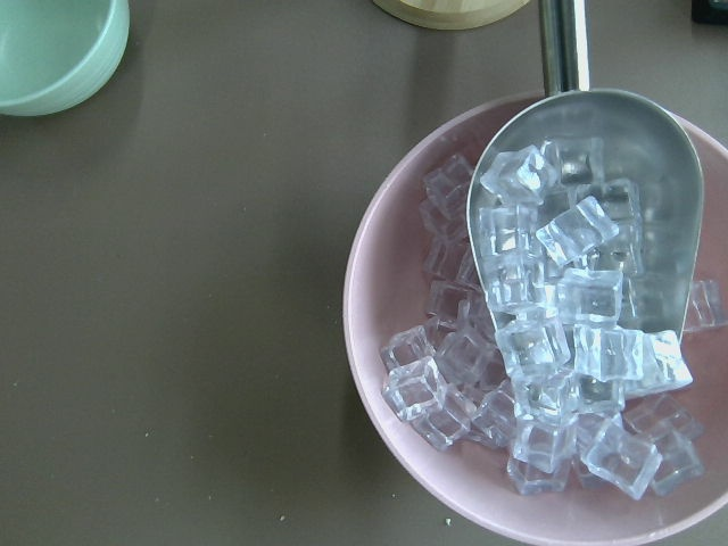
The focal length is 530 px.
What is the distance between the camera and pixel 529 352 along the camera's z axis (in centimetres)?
23.5

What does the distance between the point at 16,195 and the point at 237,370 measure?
0.191 m

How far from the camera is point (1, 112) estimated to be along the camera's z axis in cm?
31.3

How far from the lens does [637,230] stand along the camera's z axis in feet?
0.789

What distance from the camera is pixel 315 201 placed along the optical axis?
0.340m

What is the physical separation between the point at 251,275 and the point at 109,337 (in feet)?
0.324

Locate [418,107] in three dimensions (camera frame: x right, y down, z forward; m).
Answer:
(0.034, -0.108, 0.345)

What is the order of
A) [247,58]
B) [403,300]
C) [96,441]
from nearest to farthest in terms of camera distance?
[403,300] < [96,441] < [247,58]

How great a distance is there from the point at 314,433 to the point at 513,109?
21.5 cm

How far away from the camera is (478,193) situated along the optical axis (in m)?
0.239

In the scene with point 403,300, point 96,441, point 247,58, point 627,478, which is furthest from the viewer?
point 247,58

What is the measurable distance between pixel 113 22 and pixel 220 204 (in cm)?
12.0

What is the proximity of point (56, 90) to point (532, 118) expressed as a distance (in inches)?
10.39

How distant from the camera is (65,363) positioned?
33.4cm

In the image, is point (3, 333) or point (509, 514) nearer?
point (509, 514)

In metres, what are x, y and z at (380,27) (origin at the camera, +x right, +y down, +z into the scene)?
(0.010, -0.164, 0.354)

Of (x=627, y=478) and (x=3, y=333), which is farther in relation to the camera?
(x=3, y=333)

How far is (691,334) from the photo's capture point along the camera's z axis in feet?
0.919

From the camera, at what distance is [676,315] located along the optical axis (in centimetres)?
23.5

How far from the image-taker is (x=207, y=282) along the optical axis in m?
0.337

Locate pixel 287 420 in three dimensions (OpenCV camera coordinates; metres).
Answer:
(-0.048, 0.092, 0.323)

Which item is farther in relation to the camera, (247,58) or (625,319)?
(247,58)

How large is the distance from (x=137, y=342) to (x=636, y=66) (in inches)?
14.52
